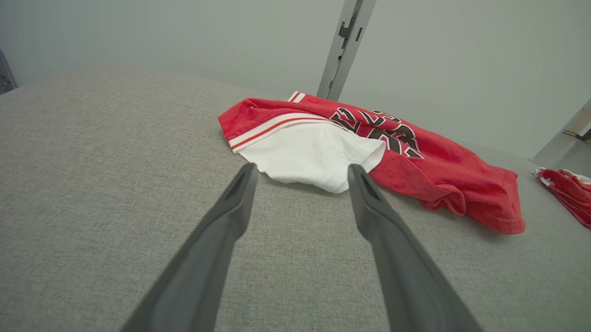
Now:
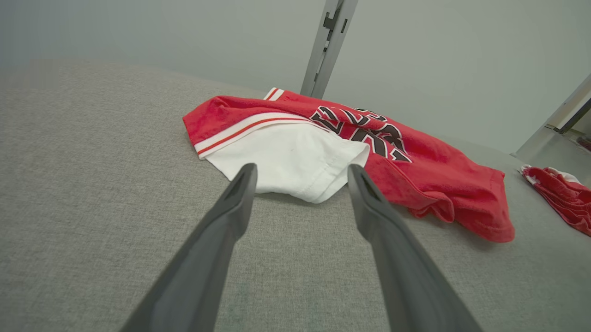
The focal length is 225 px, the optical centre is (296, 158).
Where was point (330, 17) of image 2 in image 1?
[346, 26]
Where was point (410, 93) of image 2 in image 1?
[424, 98]
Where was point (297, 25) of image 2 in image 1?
[314, 34]
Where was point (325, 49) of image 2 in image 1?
[339, 57]
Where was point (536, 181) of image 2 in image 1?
[551, 183]
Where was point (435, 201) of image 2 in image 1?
[447, 193]
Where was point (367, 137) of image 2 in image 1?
[383, 136]
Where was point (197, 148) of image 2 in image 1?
[231, 144]
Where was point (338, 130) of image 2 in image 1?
[355, 129]
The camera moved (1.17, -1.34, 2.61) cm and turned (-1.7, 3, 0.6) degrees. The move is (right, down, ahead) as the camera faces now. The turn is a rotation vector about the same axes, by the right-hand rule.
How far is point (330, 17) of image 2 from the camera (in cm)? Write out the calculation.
Match in image 1: (346, 26)
Lens distortion: small
Corrected for the turn = (346, 26) rotated by (1.7, -3, -0.6) degrees = (333, 18)
Disparity in x = 333 - 330 = 3 px, too small to triangulate
Estimated depth ~ 59.8 cm
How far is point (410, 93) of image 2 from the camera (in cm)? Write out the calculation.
Match in image 1: (424, 98)
Lens distortion: small
Corrected for the turn = (424, 98) rotated by (1.7, -3, -0.6) degrees = (409, 91)
Disparity in y = 91 - 93 = -2 px, too small to triangulate
Estimated depth ~ 75.5 cm
